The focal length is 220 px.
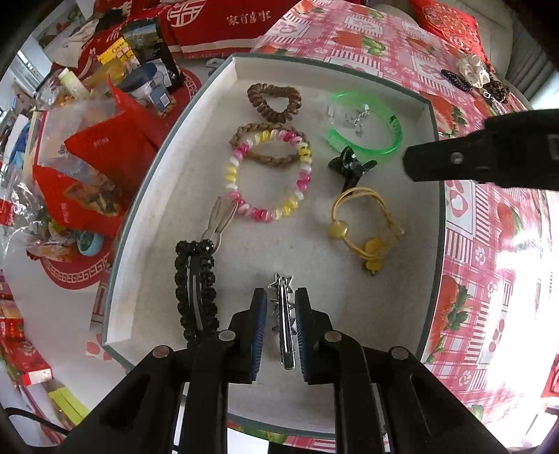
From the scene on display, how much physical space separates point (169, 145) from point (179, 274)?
0.320ft

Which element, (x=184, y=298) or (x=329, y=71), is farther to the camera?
(x=329, y=71)

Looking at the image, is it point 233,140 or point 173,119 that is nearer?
point 233,140

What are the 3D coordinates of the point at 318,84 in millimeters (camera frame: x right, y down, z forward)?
(39, -146, 184)

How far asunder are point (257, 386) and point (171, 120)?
549mm

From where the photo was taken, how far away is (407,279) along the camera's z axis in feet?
0.45

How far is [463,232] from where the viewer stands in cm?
15.0

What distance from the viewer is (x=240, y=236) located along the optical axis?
15.0 cm

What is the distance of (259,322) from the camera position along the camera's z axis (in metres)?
0.09

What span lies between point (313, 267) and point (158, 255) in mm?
118

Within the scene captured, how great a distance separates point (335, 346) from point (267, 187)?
0.12 meters

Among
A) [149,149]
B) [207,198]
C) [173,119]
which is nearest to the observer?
[207,198]

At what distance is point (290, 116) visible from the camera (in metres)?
0.17

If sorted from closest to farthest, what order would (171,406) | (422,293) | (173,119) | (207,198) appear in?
1. (171,406)
2. (422,293)
3. (207,198)
4. (173,119)

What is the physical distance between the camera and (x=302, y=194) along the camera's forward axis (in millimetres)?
148

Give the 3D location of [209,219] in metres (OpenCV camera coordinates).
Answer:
(-0.052, -0.006, 0.155)

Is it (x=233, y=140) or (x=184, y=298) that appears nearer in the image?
(x=184, y=298)

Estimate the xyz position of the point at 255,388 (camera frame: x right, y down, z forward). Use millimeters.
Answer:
(-17, 114, 122)

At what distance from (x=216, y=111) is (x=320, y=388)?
254mm

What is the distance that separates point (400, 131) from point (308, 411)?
0.24 m

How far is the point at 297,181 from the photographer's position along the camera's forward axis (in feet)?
0.49

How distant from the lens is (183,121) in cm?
15.0

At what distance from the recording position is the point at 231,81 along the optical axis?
19.1cm
